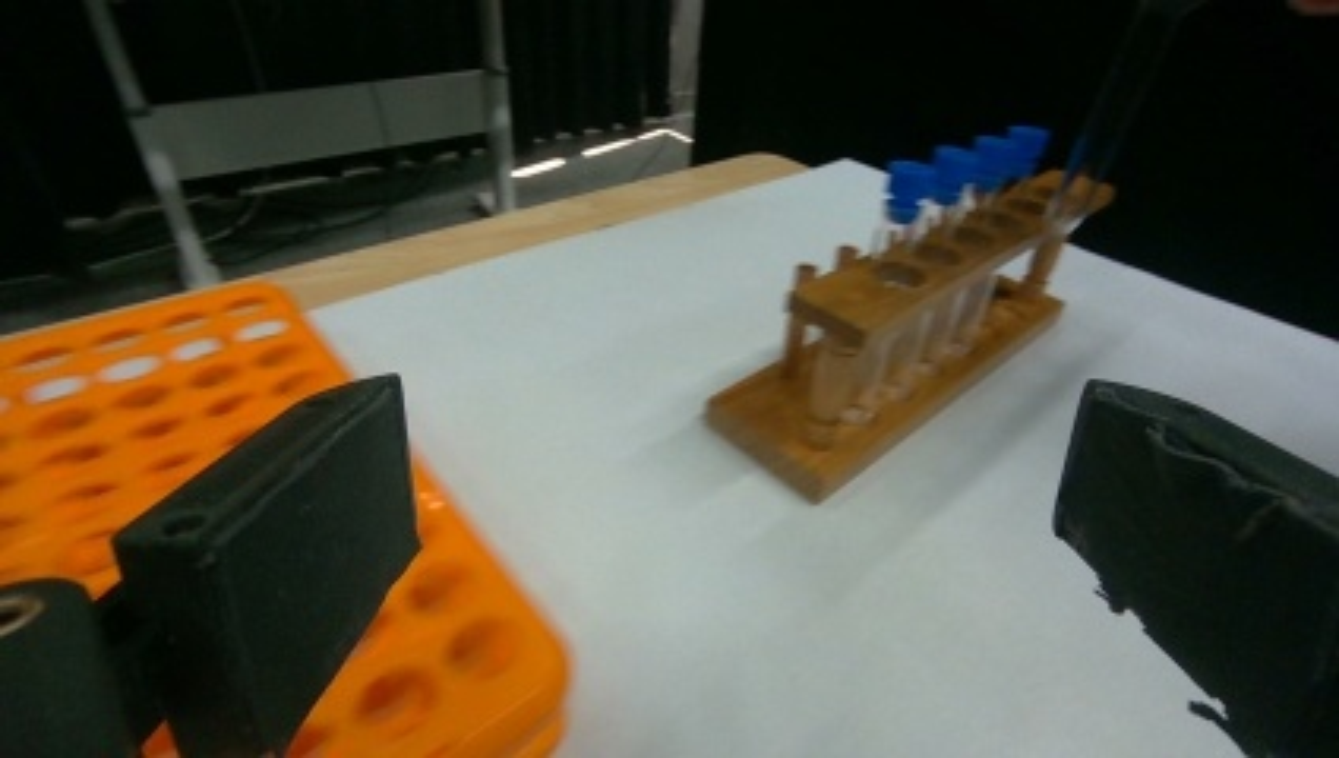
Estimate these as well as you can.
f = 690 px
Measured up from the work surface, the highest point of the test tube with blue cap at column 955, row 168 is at thirteen centimetres.
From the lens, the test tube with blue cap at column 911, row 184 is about twenty-five centimetres away.
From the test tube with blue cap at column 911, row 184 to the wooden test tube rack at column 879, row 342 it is six centimetres.
